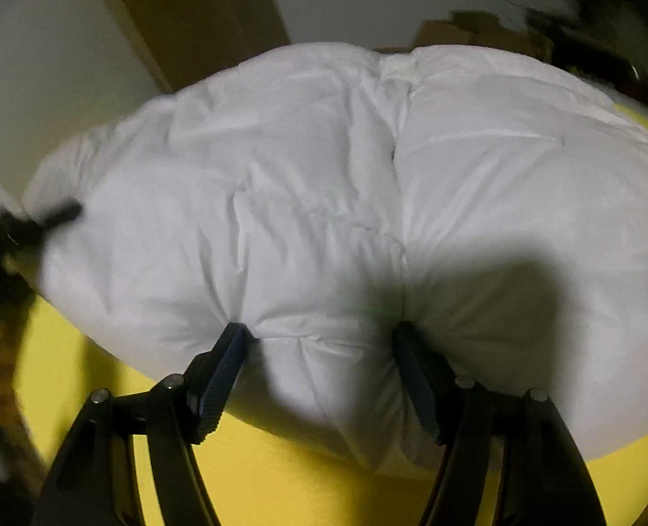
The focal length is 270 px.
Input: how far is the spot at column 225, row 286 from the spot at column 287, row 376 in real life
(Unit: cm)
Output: 4.7cm
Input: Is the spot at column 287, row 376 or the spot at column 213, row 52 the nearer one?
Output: The spot at column 287, row 376
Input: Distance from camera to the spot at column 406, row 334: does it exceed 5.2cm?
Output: Yes
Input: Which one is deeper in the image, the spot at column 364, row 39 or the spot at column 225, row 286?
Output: The spot at column 364, row 39
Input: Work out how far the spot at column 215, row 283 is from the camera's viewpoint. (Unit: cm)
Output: 11.5cm
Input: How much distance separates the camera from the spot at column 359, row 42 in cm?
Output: 121.3cm
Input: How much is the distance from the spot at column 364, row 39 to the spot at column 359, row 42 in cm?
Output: 4.0cm
